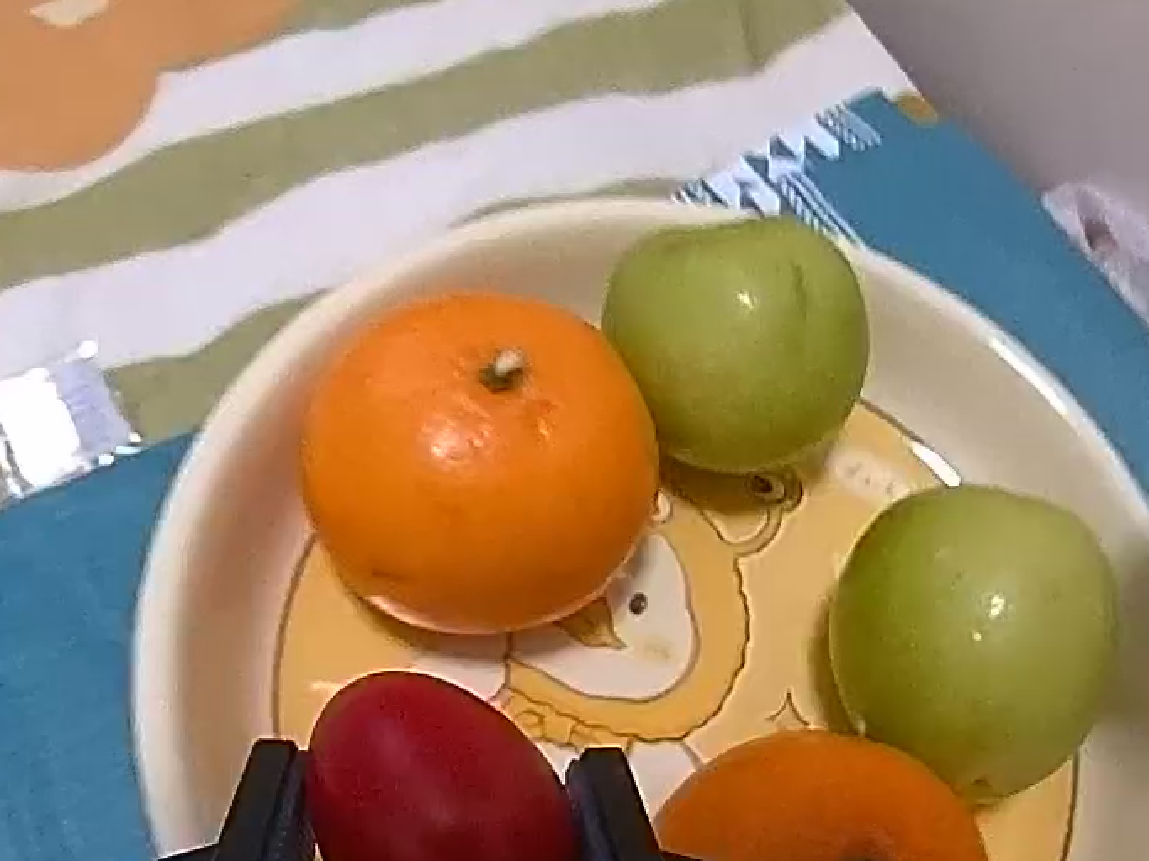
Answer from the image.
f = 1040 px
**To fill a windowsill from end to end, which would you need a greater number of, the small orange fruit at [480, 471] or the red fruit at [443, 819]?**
the red fruit

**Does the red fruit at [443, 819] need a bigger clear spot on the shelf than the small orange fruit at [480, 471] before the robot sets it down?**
no

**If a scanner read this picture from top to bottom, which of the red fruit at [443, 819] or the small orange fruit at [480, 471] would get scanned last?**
the red fruit

